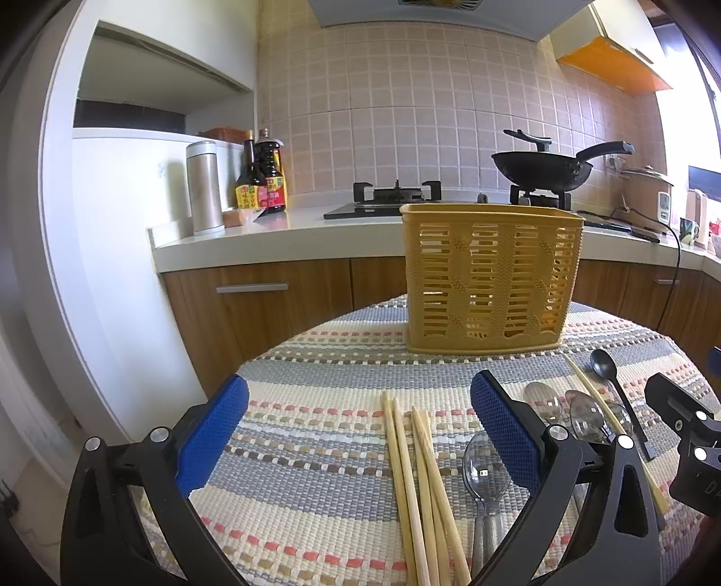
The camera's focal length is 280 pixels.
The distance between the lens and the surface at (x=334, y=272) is 0.436 meters.
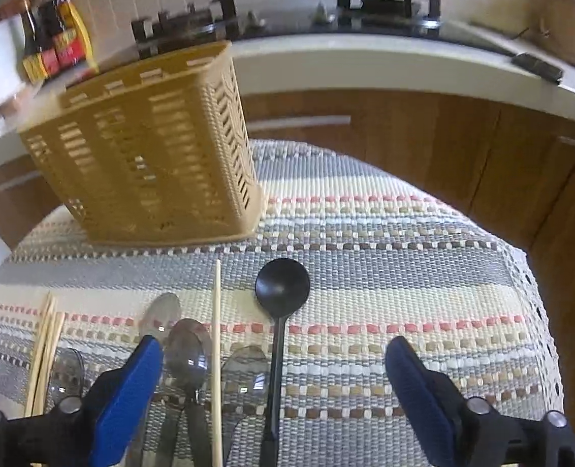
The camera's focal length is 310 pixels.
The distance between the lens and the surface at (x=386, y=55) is 0.296 meters.
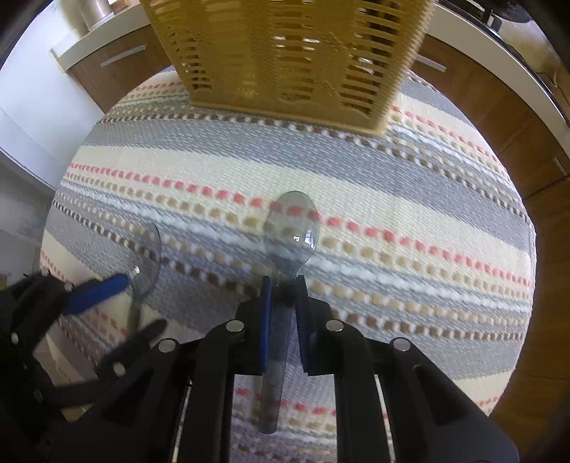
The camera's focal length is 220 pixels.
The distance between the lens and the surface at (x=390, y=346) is 0.065 meters.
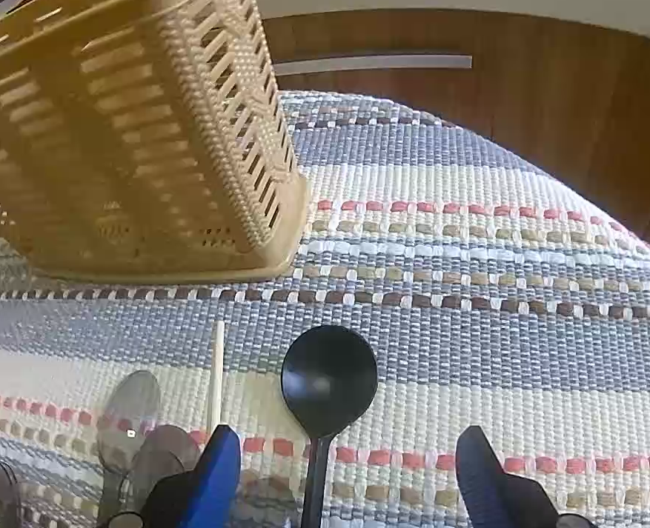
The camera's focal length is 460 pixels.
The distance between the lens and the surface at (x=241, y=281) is 0.219 meters.
